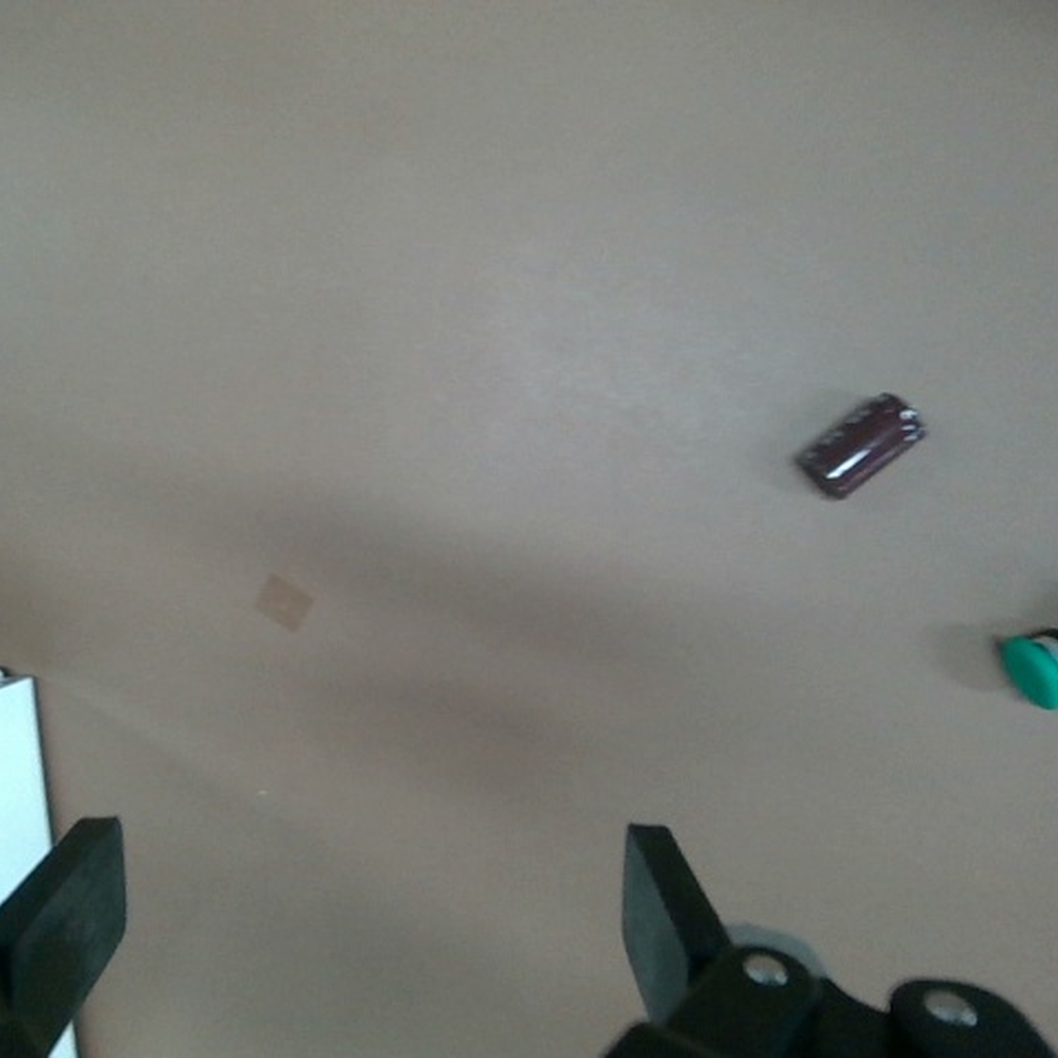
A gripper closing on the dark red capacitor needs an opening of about 1.1 inches.
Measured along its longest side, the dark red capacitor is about 2.2 inches.
